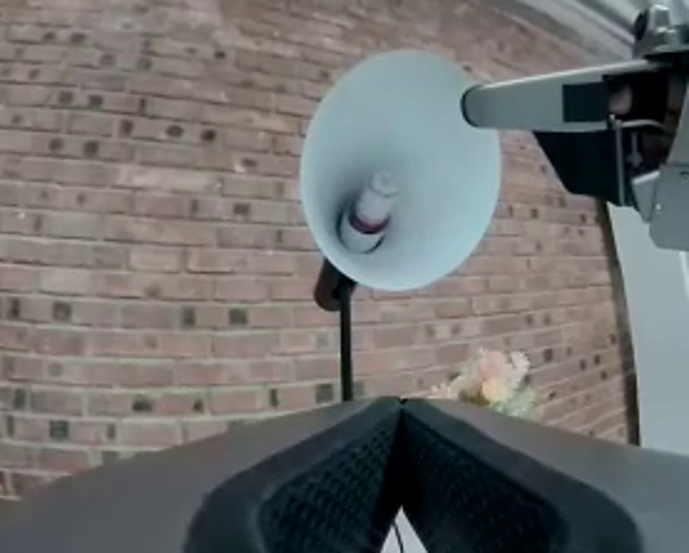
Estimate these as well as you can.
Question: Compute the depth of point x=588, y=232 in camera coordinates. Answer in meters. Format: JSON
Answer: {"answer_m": 1.242}

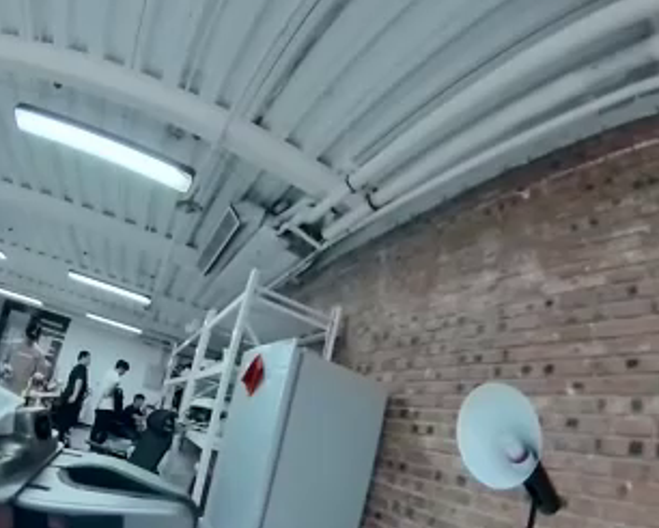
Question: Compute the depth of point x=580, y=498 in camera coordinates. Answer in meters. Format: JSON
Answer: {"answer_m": 0.653}

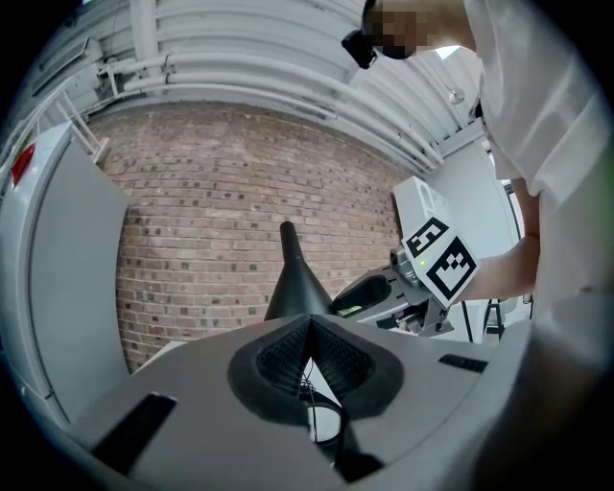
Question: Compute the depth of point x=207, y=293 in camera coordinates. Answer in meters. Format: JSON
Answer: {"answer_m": 0.638}

